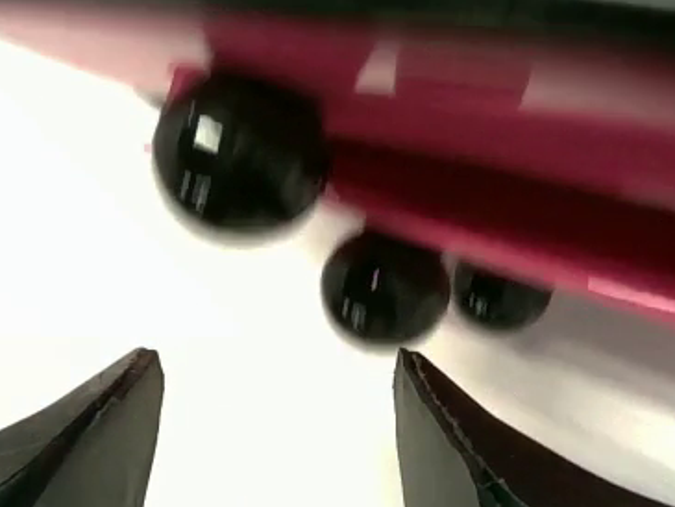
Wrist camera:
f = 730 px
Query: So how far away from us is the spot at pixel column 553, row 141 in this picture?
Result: 9.5cm
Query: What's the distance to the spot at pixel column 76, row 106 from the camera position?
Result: 43.2cm
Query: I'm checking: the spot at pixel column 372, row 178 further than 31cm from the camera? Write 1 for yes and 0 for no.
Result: 0
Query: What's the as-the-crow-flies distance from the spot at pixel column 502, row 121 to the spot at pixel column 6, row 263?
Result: 42.1cm
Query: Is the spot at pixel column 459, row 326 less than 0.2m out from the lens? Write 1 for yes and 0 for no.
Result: 0
